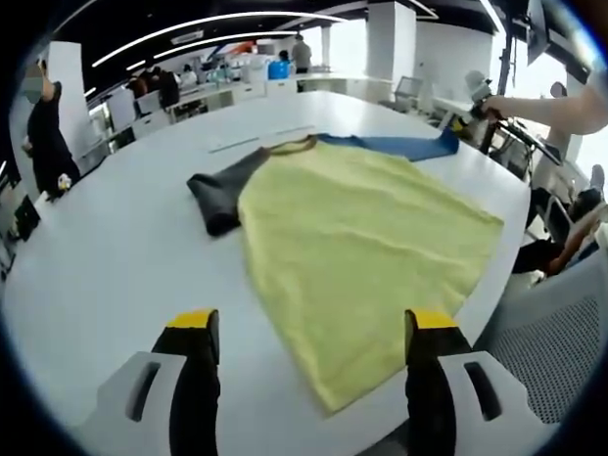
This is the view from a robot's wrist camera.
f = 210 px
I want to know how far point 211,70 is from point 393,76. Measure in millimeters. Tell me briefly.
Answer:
Roughly 4457 mm.
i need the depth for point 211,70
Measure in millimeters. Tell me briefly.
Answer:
Looks like 3920 mm.
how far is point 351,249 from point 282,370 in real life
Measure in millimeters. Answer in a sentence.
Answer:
My estimate is 148 mm.
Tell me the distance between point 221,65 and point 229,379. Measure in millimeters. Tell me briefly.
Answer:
Approximately 6244 mm.
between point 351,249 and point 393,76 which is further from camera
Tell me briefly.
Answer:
point 393,76
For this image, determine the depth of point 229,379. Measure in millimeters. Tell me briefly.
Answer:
Roughly 136 mm from the viewpoint.
